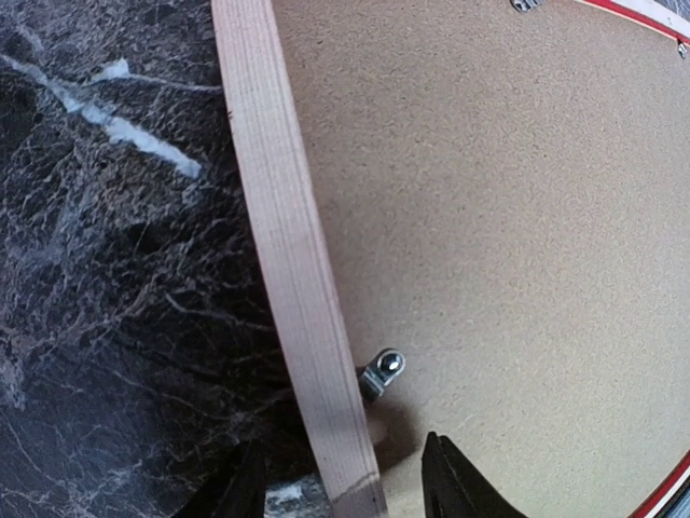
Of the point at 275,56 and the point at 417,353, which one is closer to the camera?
the point at 275,56

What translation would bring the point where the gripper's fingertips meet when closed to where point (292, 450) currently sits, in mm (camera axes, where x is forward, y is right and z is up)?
(10, -16, -4)

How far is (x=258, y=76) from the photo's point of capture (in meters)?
0.083

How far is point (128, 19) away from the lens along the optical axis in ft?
0.270

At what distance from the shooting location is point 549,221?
117mm

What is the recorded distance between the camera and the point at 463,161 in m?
0.110

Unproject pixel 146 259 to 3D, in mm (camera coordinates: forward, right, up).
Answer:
(90, -50, 0)

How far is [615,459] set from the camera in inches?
5.22

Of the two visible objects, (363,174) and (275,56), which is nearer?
(275,56)

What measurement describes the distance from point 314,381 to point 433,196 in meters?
0.064

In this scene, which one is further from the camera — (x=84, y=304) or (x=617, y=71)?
(x=617, y=71)

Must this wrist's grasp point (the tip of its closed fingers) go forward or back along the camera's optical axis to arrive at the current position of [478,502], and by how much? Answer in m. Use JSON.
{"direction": "back", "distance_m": 0.035}

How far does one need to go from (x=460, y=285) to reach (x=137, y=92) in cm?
11.2

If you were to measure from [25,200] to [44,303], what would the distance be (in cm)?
3.0

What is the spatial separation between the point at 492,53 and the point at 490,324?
0.313ft

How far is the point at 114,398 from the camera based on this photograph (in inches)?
3.50

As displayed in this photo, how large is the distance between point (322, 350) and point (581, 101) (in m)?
0.138

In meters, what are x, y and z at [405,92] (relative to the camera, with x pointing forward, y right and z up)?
(0.106, 0.022, 0.052)

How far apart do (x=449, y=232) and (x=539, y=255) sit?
38mm

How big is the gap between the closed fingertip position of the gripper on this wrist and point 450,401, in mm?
42

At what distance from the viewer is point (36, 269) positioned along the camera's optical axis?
8.1 centimetres

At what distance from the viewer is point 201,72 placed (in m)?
0.090

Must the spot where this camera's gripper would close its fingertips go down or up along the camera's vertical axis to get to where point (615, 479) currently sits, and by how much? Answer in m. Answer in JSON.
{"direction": "down", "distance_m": 0.064}

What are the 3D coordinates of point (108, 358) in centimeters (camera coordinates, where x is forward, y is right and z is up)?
(8.8, -6.4, -2.8)

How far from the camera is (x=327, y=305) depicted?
0.289 ft
